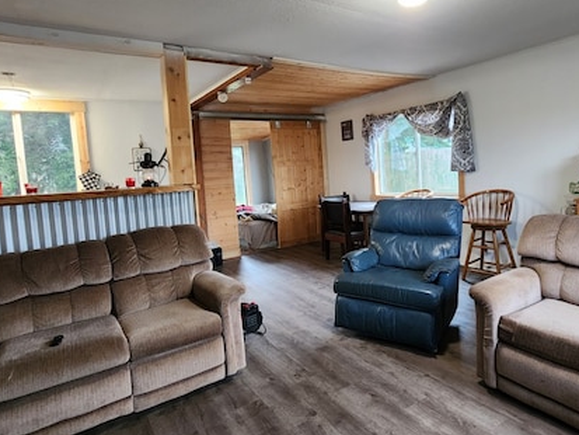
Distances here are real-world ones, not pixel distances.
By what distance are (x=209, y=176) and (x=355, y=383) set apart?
417 cm

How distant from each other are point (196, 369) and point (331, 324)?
1.27m

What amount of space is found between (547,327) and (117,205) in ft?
10.1

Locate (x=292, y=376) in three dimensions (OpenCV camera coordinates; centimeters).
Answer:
(4, 104, 251)

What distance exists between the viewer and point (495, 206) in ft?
13.4

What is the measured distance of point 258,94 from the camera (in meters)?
5.11

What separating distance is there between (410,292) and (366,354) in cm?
56

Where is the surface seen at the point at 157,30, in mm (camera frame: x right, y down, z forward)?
(-1014, -1475, 2836)

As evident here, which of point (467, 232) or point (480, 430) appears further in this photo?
point (467, 232)

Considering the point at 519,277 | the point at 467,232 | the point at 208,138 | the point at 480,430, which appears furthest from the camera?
the point at 208,138

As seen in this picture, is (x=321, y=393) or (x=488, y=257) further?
(x=488, y=257)

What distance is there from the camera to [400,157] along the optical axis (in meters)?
5.46

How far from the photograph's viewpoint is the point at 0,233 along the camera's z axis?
8.84 feet

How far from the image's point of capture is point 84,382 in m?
2.08

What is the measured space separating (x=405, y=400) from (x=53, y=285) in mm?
2278

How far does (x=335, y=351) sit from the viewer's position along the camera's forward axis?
277cm

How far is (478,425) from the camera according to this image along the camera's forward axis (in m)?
1.88

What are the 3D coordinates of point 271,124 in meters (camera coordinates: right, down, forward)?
(-0.28, -1.63, 6.22)

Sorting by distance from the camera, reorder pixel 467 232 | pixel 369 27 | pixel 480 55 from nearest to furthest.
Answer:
pixel 369 27, pixel 480 55, pixel 467 232

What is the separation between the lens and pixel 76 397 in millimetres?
2050

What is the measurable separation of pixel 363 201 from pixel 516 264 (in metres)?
2.61

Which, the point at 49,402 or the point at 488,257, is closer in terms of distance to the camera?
the point at 49,402

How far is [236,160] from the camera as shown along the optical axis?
9.25 meters
